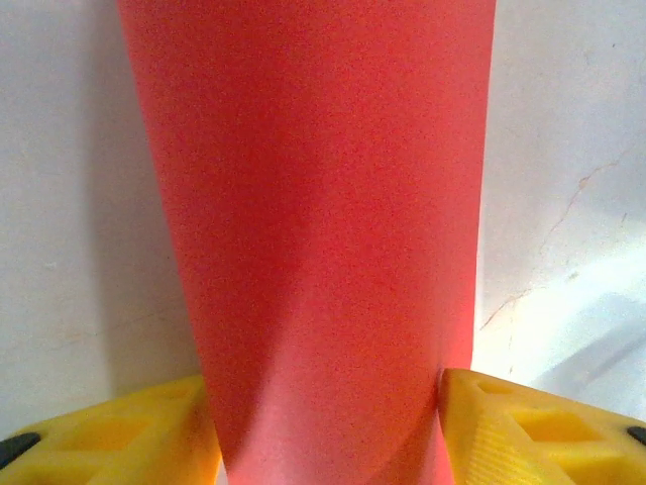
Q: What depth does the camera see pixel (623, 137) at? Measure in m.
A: ~0.146 metres
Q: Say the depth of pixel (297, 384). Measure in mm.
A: ~83 millimetres
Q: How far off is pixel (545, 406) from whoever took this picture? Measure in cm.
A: ~7.1 centimetres
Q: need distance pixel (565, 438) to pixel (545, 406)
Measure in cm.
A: ~0.6 centimetres
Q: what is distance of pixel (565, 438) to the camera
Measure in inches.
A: ~2.7 inches
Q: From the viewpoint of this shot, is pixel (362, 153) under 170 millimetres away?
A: Yes
